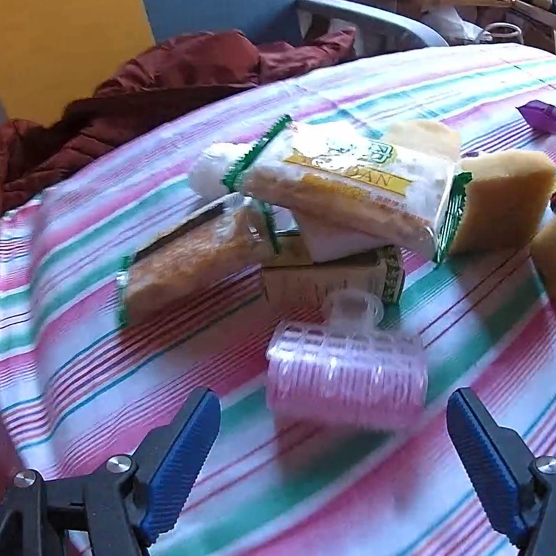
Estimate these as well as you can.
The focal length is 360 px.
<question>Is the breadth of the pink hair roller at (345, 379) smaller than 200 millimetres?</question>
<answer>Yes.</answer>
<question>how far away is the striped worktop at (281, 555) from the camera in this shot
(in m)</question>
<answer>I'd say 0.122 metres.</answer>
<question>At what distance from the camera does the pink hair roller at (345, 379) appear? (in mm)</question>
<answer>138 millimetres or so.</answer>
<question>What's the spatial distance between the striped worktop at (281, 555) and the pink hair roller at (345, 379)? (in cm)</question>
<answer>They're about 8.4 centimetres apart.</answer>
